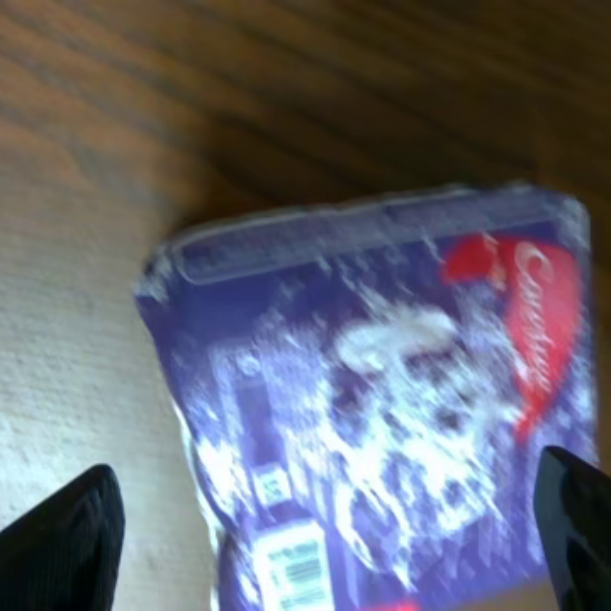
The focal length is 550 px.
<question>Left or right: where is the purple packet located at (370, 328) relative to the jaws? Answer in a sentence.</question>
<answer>With respect to the fingers, the purple packet located at (370, 328) is located on the right.</answer>
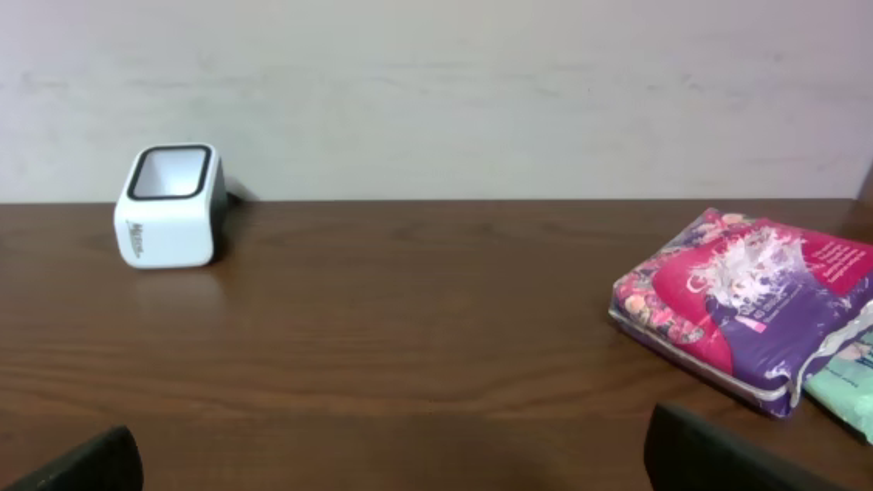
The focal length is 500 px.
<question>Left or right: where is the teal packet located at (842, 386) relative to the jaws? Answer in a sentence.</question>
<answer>With respect to the fingers, the teal packet located at (842, 386) is located on the right.</answer>
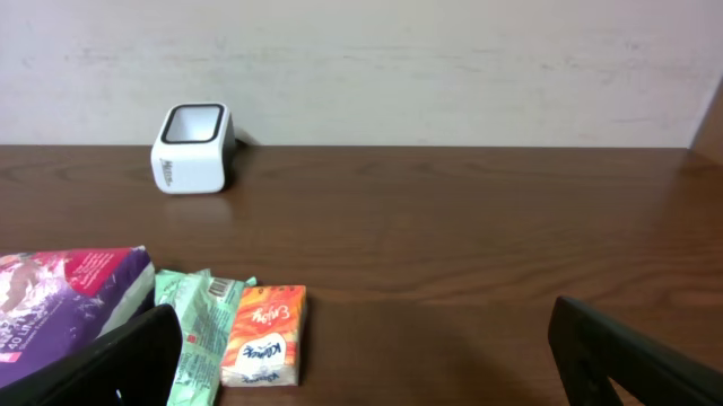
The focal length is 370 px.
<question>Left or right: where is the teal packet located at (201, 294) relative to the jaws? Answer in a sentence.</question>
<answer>With respect to the fingers, the teal packet located at (201, 294) is located on the left.</answer>
